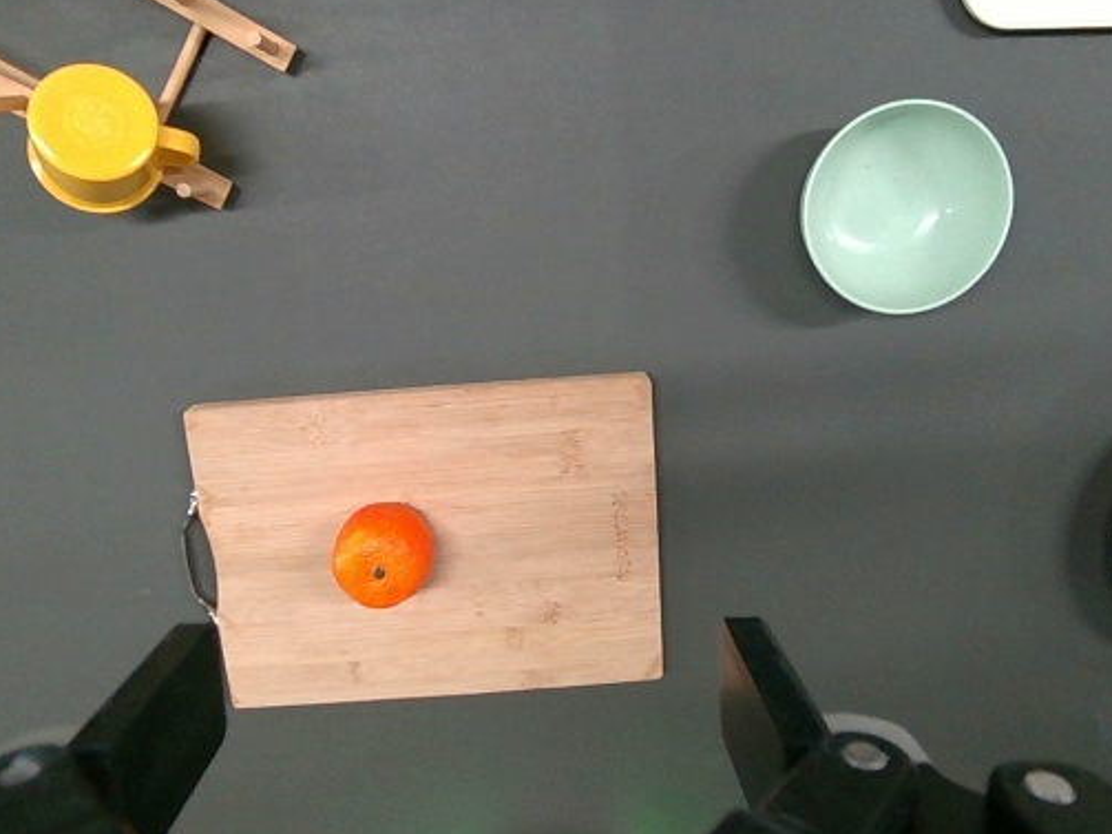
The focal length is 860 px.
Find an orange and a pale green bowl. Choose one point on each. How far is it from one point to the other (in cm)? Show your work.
Orange: at (381, 565), depth ≈ 57.0 cm
Pale green bowl: at (907, 197), depth ≈ 58.0 cm
Difference in the image plane ≈ 43.3 cm
Depth difference = 58.0 − 57.0 = 1.0 cm
Distance = √(difference in the image plane² + depth difference²) = √(43.3² + 1.0²) = 43.3 cm
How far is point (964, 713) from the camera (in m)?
0.677
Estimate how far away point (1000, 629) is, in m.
0.662
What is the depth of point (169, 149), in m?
0.501
